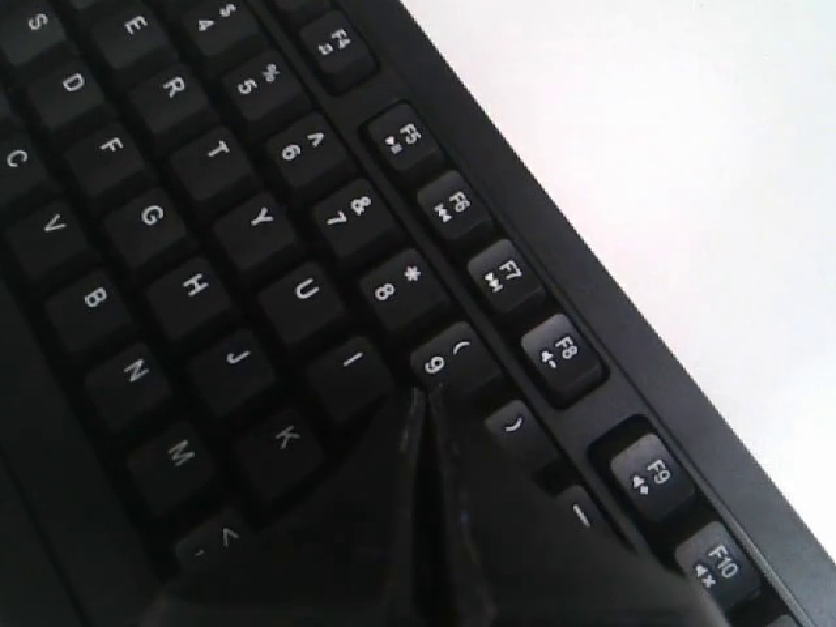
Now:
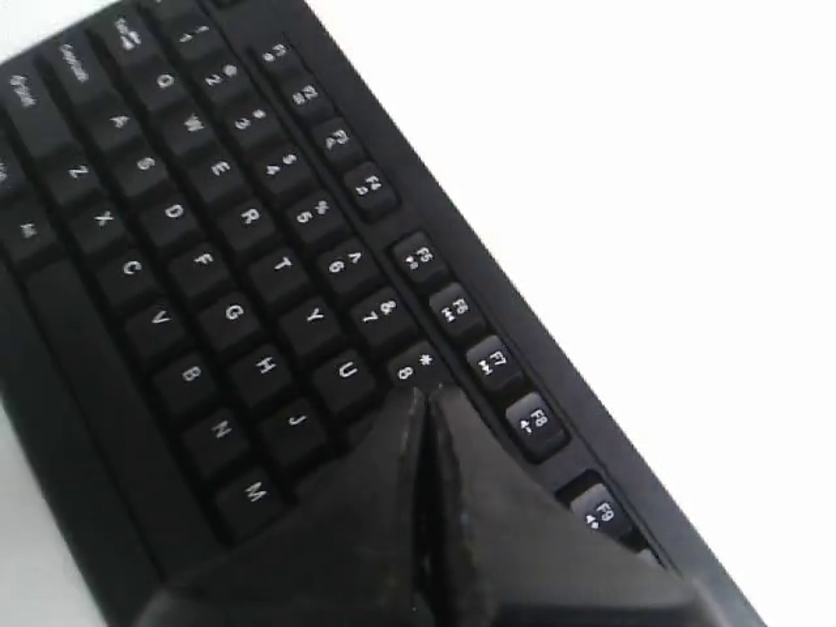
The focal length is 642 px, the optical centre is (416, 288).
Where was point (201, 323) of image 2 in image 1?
[112, 230]
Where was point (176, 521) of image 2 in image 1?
[85, 490]
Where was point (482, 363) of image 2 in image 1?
[489, 277]
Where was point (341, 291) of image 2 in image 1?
[298, 185]
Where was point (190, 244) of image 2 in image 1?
[96, 127]
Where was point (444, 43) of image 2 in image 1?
out of view
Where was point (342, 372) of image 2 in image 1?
[300, 292]
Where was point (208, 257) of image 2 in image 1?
[119, 143]
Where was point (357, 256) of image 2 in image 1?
[318, 138]
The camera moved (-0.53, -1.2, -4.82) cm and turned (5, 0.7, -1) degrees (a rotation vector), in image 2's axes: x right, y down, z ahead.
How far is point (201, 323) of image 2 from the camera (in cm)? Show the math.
Match in image 1: (112, 230)
Lens distortion: small
Without the rotation = (112, 230) rotated by (-5, -0.7, 1) degrees = (104, 281)
Shift in x = 104 − 201 = -97 px
Pixels from centre = 104 − 416 = -312 px
Depth = (focal length × move right − pixels from centre × move ahead) ÷ shift = (642 × (-0.53) − (-312) × (-4.82)) ÷ (-97) = (-340.26 − 1503.84) ÷ (-97) = -1844.1 ÷ (-97) = 19.0 cm
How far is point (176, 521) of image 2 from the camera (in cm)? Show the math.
Match in image 1: (85, 490)
Lens distortion: small
Without the rotation = (85, 490) rotated by (-5, -0.7, 1) degrees = (60, 549)
Shift in x = 60 − 176 = -116 px
Pixels from centre = 60 − 416 = -356 px
Depth = (focal length × move right − pixels from centre × move ahead) ÷ shift = (642 × (-0.53) − (-356) × (-4.82)) ÷ (-116) = (-340.26 − 1715.92) ÷ (-116) = -2056.18 ÷ (-116) = 17.7 cm
